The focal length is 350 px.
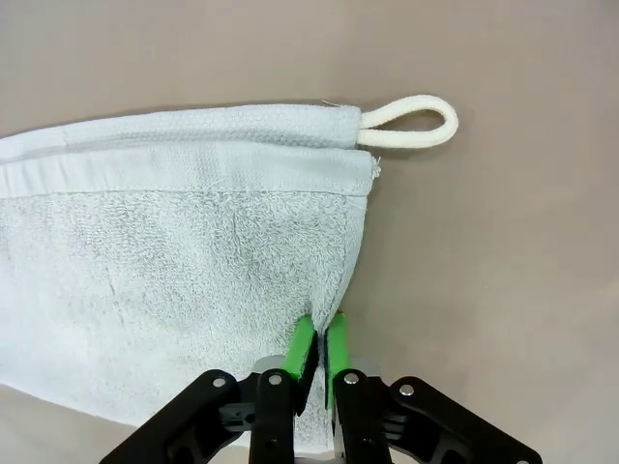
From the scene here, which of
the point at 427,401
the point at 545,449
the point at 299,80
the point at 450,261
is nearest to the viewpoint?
the point at 427,401

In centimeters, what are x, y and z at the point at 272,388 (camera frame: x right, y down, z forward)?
(-1.1, 4.5, 9.7)

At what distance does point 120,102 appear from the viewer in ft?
0.38

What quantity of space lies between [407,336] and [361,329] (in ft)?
0.07

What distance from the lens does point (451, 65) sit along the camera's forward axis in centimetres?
10.7

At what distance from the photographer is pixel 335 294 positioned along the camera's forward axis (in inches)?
5.48

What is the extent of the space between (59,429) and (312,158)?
0.32 meters

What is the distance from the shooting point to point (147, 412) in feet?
0.56

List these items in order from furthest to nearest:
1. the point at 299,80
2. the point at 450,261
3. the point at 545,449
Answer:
the point at 545,449 > the point at 450,261 > the point at 299,80

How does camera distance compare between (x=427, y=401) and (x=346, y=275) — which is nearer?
(x=427, y=401)

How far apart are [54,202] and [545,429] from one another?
33.0 centimetres

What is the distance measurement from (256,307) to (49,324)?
5.22 inches

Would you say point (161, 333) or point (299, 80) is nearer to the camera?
point (299, 80)

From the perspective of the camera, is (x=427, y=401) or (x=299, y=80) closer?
(x=427, y=401)

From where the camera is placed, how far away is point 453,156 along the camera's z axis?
0.392 feet

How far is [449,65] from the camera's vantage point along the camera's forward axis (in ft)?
0.35

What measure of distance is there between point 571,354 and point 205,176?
211mm

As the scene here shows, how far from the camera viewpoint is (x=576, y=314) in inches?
5.66

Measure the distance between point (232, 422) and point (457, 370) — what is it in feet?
0.39

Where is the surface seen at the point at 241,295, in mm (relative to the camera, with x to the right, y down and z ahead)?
(-29, 25, 144)

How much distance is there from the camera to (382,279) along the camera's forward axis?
140mm

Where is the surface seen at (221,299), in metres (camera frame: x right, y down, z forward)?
(-0.038, 0.027, 0.145)

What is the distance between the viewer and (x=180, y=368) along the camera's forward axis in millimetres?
159
